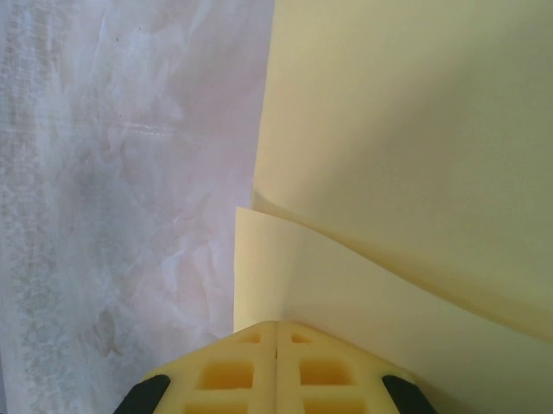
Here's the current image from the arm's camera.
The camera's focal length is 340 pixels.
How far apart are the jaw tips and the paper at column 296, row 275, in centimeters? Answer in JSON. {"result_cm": 1.9}
